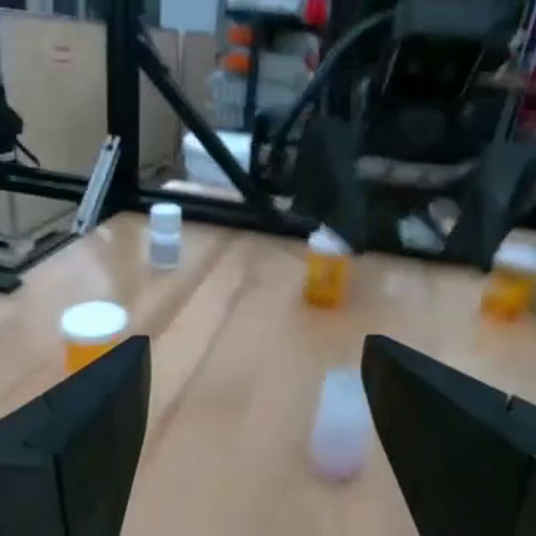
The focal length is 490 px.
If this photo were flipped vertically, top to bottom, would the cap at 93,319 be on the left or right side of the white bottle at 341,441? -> Left
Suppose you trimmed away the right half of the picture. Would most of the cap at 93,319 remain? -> Yes
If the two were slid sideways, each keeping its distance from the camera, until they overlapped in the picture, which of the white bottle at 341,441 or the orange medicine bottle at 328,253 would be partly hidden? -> The orange medicine bottle
